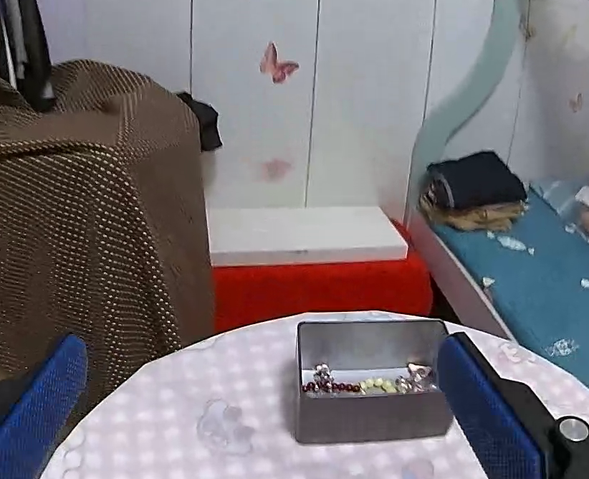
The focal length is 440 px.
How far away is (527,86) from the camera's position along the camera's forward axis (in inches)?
55.69

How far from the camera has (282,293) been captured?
4.188ft

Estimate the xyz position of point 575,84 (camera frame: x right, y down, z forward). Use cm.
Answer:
(114.2, -59.3, 142.4)

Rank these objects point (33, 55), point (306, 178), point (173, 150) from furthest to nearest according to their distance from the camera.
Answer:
point (306, 178) > point (33, 55) > point (173, 150)

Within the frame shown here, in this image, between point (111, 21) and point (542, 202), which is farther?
point (542, 202)

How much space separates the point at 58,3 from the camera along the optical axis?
104.1 cm

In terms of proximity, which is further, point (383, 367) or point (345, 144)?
point (345, 144)

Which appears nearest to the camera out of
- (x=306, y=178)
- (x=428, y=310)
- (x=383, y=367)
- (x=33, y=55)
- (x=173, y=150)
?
(x=383, y=367)

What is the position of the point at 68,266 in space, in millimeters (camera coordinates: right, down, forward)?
(-392, 51, 696)

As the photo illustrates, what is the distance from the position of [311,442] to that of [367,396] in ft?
0.245

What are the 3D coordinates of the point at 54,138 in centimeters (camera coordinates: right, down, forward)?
(-39.4, -16.2, 63.4)

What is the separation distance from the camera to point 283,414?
0.387 m

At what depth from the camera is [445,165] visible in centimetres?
139.2

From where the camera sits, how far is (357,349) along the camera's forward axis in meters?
0.422

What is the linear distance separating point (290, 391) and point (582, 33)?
1.748 m

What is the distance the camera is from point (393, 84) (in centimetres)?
137.6

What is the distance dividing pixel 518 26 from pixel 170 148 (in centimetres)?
130.0

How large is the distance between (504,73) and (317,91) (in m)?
0.704

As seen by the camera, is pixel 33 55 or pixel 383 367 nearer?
pixel 383 367

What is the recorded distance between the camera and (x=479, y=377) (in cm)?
9.3

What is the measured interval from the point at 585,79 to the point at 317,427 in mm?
1773

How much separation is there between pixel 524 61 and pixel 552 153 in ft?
1.341

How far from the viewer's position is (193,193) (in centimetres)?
100.7
